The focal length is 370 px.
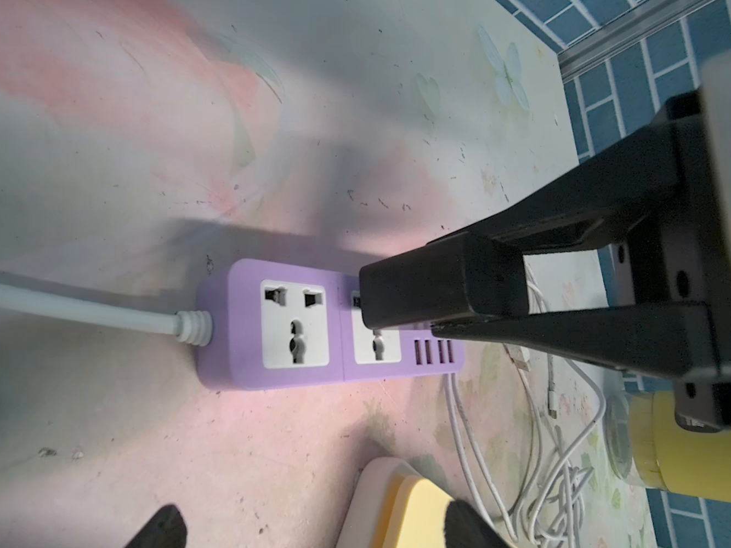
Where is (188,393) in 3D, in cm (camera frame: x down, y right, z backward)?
(4.6, -7.3, -13.9)

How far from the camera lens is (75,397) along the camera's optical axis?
112 mm

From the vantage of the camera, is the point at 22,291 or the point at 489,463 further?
the point at 489,463

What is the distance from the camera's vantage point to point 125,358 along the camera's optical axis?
125 millimetres

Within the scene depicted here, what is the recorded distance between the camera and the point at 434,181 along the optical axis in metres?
0.308

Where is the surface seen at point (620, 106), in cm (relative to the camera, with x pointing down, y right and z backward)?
(-22.8, 36.8, -62.1)

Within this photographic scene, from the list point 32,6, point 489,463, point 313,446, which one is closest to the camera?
point 32,6

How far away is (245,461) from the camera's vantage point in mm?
152

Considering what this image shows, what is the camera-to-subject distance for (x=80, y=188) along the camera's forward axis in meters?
0.125

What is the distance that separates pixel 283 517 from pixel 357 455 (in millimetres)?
52

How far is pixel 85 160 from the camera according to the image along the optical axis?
128 mm

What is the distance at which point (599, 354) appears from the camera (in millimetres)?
114

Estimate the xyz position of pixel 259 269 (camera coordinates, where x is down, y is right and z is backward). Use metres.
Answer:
(-0.001, -0.043, -0.144)

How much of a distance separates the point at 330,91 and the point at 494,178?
21.0 centimetres

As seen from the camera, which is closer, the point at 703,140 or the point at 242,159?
the point at 703,140

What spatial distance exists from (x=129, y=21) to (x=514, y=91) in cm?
42.8

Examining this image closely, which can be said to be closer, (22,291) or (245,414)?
(22,291)

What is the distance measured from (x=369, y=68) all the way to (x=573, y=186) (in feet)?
0.651

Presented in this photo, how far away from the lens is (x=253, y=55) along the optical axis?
197 millimetres

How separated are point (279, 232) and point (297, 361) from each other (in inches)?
2.68

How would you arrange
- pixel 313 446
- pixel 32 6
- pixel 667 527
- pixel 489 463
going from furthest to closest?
pixel 667 527 > pixel 489 463 > pixel 313 446 > pixel 32 6

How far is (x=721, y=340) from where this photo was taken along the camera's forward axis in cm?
9.6

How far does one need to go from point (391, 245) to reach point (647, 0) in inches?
22.53
